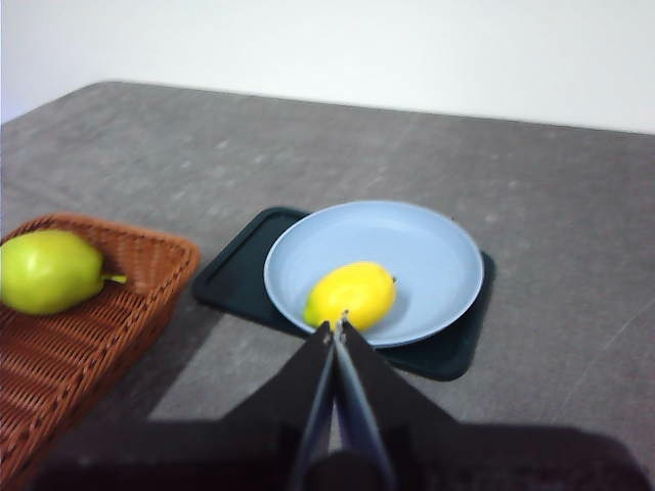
### Depth to the spot at pixel (64,103), please. [cm] Return JSON.
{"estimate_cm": 89.2}

### how far apart the spot at pixel (252,223) and the spot at pixel (452,84)
[cm] Return JSON.
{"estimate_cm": 41.3}

### How far off is the spot at pixel (566,46) from whoever took this picture, in cm? Return JSON.
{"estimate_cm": 64.1}

### Checking: how far is the spot at pixel (252,223) from my camera right now, in cm? Return JSON.
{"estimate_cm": 52.9}

### How far from the camera would you say the spot at pixel (546,405) is, in cm? Return JSON.
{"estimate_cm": 34.1}

### From this vantage point, how far off is the spot at pixel (478,346), in cm? Return JSON.
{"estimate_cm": 38.7}

### How far does the spot at pixel (125,299) lie from the point of view of this shot, in cm? Return JSON.
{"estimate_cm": 43.5}

### How far does the camera sit from the spot at pixel (452,84), in cm? Return JSON.
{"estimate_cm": 72.9}

